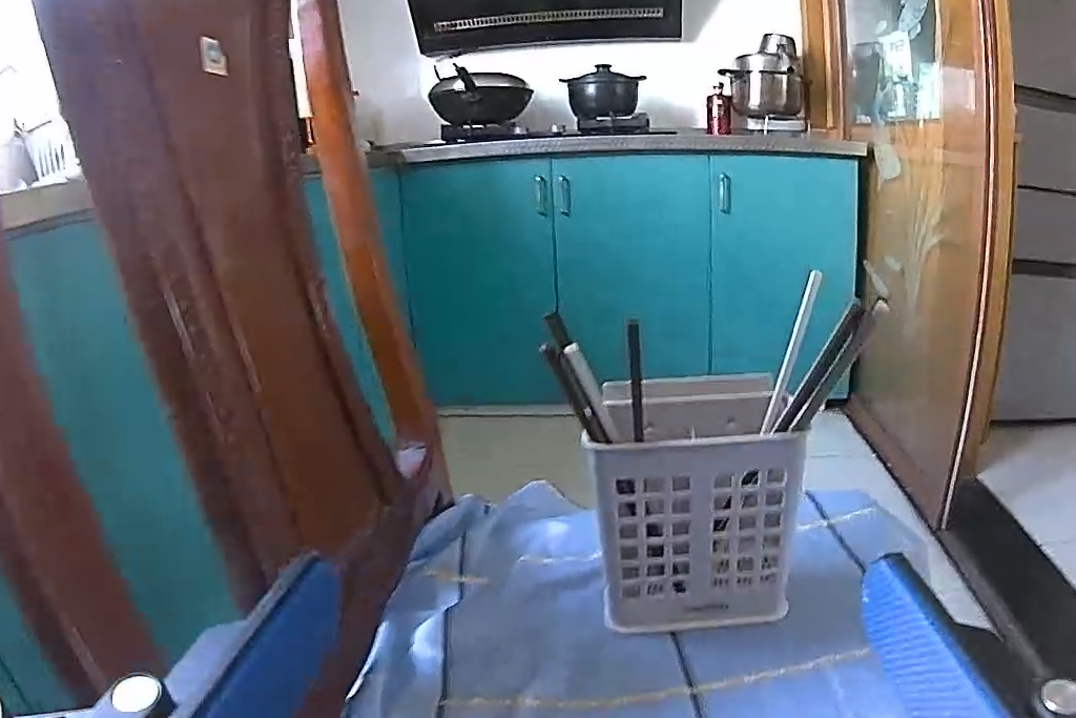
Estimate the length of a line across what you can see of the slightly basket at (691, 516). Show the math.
Actual size ≈ 17.7 cm
Edges: (689, 382), (714, 626)
Apparent size = √((714 - 689)² + (626 - 382)²) = 245 px
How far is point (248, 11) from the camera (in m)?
0.314
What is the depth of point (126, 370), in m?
0.609
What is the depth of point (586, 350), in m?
1.792
